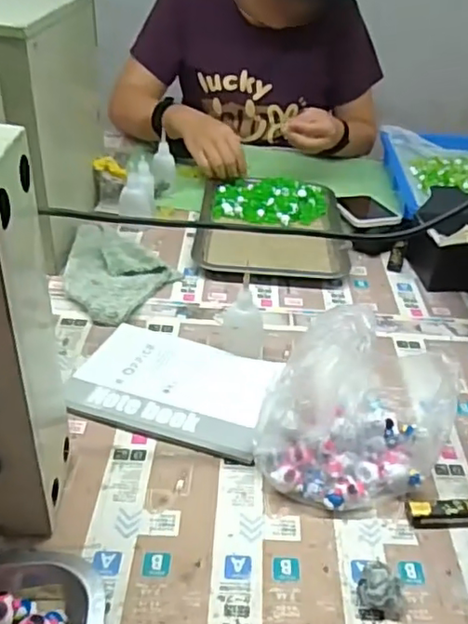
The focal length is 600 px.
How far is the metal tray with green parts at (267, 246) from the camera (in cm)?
89.6
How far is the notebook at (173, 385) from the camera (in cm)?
59.1
